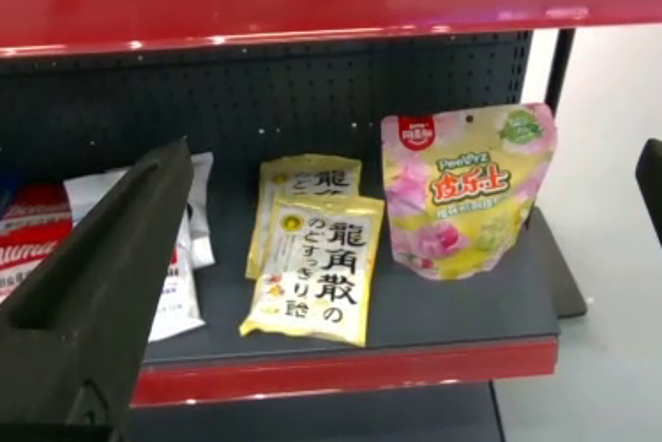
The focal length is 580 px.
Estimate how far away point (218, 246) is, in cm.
69.4
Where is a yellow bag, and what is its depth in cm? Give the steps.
Position in the image: (311, 285)
Opposite edges: (267, 260), (371, 276)
Size in pixels = √((371 - 267)² + (276 - 260)²) = 105 px
Physical size ≈ 11.8 cm
Depth = focal length · physical size / size in pixels = 580 · 11.8 / 105 = 65.2 cm
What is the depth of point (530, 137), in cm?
55.9
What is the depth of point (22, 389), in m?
0.070
